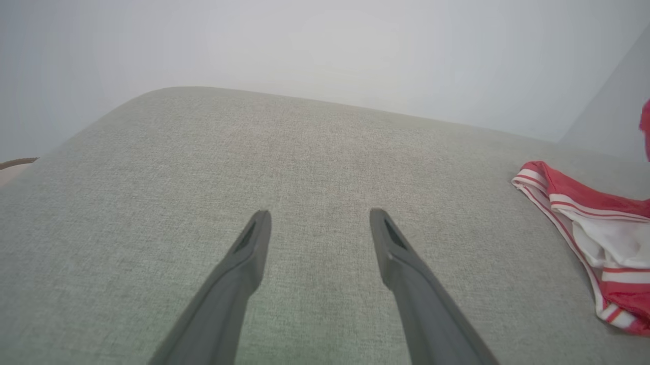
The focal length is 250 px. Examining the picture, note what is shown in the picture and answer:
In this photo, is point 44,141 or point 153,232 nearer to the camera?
point 153,232

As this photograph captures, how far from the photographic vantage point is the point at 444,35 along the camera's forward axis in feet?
1.716

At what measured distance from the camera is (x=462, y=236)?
209 millimetres

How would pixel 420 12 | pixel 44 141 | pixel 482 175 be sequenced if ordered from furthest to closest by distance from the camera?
pixel 44 141
pixel 420 12
pixel 482 175

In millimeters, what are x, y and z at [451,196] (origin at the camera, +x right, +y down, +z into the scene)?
(128, 25, 246)

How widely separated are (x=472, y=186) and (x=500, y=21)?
46.0 cm

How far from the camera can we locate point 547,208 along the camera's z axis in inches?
9.63

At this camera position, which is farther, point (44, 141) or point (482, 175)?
point (44, 141)

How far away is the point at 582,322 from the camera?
168 millimetres

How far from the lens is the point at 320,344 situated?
145mm

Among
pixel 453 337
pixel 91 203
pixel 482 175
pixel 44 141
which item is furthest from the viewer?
pixel 44 141

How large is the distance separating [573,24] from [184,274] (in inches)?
31.68

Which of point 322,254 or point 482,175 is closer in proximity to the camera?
point 322,254

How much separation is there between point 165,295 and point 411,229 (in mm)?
185

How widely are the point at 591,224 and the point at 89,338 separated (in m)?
0.373

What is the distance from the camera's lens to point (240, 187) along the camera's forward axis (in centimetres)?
22.7

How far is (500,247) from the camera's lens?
0.206m

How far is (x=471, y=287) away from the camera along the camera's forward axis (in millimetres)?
178

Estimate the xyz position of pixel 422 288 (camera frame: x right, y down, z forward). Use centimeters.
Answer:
(2.7, 3.2, 6.7)

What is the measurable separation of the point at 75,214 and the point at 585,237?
0.427 m

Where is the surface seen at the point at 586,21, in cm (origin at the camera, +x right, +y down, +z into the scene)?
(55.9, -32.0, 48.8)

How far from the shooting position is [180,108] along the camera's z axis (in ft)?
1.152

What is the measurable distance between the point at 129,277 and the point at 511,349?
25.4 centimetres
